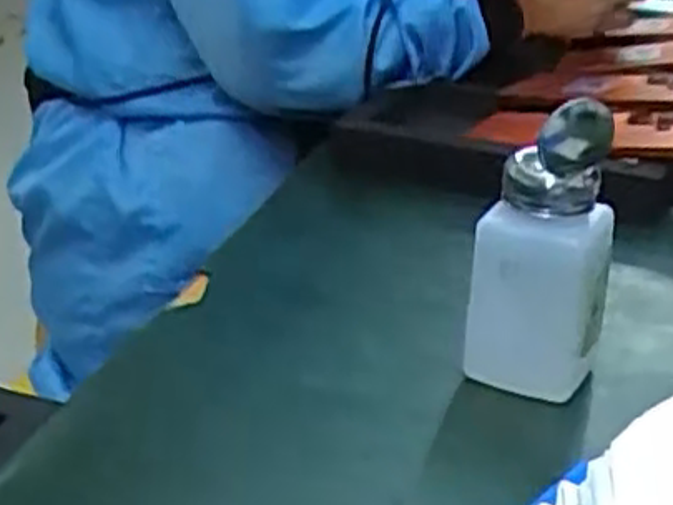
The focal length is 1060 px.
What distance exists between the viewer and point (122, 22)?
921 mm

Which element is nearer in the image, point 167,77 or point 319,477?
point 319,477

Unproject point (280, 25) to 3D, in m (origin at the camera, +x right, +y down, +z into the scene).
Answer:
(-0.042, -0.169, 0.794)

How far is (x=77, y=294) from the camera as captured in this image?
960mm

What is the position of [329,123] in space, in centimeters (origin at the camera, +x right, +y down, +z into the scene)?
(-0.5, -9.7, 79.9)

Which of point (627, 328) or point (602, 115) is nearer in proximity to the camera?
point (602, 115)

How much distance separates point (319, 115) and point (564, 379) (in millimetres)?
414

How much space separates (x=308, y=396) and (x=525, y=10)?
500 mm

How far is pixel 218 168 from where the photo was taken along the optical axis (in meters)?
0.94

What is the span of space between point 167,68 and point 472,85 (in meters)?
0.26

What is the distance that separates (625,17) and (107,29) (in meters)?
0.46

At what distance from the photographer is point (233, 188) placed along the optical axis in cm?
94.2

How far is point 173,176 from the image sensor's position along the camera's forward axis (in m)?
0.96

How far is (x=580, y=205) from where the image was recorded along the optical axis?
44.9cm

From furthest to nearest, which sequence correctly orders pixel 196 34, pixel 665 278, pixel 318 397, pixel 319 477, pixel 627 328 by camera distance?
pixel 196 34
pixel 665 278
pixel 627 328
pixel 318 397
pixel 319 477

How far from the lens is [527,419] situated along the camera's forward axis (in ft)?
1.51

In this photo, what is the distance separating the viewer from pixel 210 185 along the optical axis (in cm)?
95.2

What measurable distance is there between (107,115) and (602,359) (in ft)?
1.94

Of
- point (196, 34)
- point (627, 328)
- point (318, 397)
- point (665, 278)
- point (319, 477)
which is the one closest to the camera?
point (319, 477)

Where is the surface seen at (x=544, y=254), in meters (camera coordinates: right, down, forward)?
(0.084, 0.001, 0.429)

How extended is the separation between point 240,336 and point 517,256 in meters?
0.14

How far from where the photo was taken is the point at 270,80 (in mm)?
848

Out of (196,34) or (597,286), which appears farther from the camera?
(196,34)
